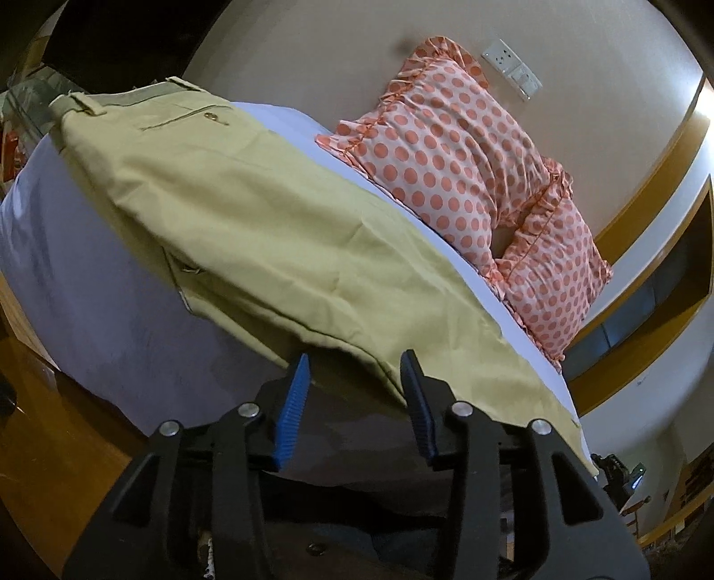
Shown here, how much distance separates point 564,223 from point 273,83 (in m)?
0.86

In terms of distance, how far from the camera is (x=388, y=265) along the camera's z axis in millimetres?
229

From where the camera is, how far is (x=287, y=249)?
0.15 metres

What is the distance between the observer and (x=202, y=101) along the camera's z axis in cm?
17.0

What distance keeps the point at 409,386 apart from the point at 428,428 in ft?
0.08

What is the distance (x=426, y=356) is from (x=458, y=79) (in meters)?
0.61

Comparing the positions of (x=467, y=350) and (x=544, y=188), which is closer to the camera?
(x=467, y=350)

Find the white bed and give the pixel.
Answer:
(89, 304)

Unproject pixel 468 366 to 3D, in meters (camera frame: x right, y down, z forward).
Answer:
(0.111, 0.074, 0.248)

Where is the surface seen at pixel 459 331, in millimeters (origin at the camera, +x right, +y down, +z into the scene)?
(114, 44, 284)

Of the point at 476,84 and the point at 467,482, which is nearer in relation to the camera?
the point at 467,482

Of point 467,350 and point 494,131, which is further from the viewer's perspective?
point 494,131

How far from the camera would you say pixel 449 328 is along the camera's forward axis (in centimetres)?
27.1

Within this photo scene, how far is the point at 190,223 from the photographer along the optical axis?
0.350 ft

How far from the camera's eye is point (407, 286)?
240 millimetres

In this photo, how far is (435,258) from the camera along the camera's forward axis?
1.091ft

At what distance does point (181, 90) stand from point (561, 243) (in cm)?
83.0

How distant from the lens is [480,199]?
545 millimetres
